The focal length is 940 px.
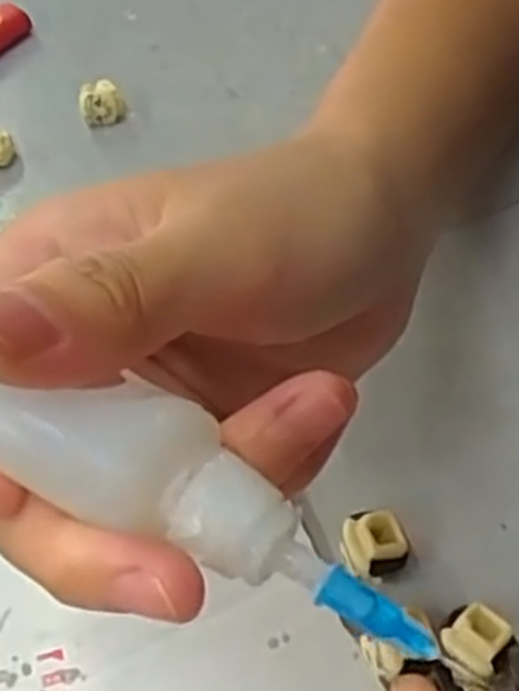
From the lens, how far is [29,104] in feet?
1.183

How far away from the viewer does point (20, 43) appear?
1.231 ft

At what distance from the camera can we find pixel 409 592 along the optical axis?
0.766 ft

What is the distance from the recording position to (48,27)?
1.248 ft

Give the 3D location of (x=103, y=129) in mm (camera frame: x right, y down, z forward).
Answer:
(-57, -79, 341)

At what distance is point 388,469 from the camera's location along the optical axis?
0.826 feet

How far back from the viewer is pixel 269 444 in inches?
6.36

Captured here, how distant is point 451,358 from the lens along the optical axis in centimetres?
27.2

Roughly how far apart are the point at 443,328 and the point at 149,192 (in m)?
0.128

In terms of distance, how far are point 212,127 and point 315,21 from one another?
0.223 ft

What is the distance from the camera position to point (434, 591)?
0.234 m

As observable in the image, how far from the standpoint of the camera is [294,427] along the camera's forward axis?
0.529 feet

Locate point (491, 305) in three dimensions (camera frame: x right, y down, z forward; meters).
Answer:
(0.069, -0.012, 0.282)

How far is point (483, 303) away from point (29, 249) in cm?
15.4

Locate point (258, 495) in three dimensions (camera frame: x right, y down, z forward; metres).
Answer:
(0.000, 0.022, 0.141)
